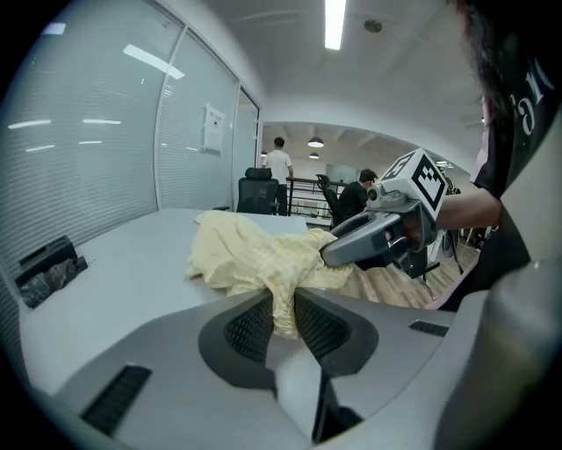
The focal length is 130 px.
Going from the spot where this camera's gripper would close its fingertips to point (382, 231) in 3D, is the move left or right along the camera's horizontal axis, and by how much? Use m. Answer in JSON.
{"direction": "right", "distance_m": 0.100}

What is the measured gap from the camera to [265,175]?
1.565m

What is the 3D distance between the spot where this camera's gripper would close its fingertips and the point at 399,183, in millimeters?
163

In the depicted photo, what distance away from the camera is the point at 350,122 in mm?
2007

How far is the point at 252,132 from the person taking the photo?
82.52 inches

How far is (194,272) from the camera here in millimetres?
268

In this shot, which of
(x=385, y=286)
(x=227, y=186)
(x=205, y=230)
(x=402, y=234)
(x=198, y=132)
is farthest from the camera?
(x=227, y=186)

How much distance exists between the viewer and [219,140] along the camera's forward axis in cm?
130.4

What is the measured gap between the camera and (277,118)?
7.350ft

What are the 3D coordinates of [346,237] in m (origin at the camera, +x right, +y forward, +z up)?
(0.070, 0.135, -0.014)

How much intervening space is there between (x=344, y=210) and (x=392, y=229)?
155.4cm

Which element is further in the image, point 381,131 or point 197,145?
point 381,131

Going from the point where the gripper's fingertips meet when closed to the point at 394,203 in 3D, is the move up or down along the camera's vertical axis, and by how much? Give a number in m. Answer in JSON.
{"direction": "up", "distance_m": 0.080}

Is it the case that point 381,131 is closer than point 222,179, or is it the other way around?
point 222,179

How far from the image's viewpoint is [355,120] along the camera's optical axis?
6.474 feet

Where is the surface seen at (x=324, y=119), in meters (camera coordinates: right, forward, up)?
(0.822, 2.087, 2.029)

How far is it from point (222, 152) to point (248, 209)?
77.8 centimetres

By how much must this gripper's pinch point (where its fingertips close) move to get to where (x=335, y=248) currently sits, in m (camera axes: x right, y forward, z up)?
(0.051, 0.026, 0.028)

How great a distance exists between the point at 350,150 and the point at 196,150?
13.121 feet

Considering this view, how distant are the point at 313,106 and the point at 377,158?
261.4cm

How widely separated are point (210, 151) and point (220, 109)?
0.545 m

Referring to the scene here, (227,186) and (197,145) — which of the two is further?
(227,186)

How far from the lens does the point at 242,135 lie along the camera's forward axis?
1817mm

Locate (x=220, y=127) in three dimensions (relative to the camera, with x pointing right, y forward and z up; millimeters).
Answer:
(-703, 1261, 1126)

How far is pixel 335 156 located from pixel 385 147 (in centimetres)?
164.8

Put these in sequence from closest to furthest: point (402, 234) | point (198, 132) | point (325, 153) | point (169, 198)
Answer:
point (402, 234)
point (169, 198)
point (198, 132)
point (325, 153)

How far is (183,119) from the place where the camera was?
2.560ft
